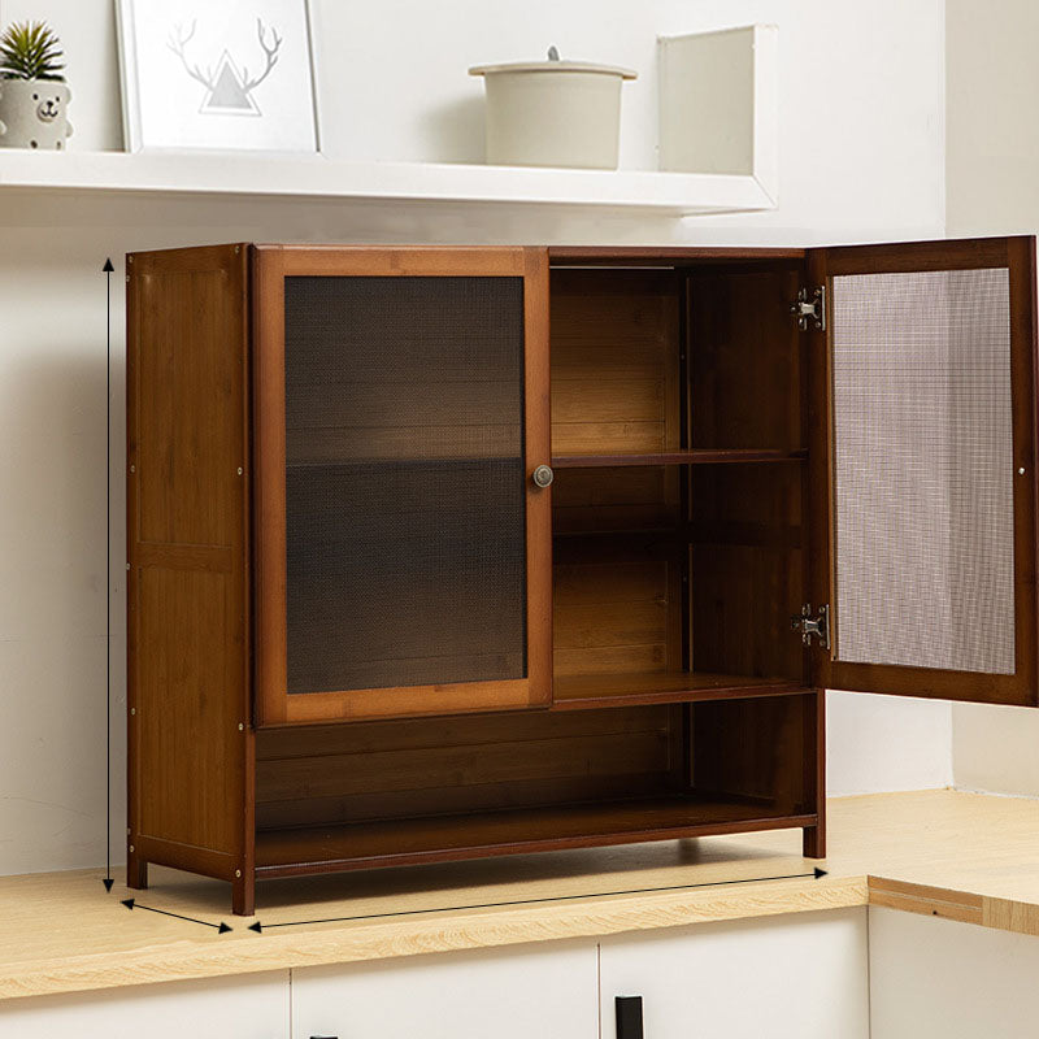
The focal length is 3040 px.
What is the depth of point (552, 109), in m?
4.850
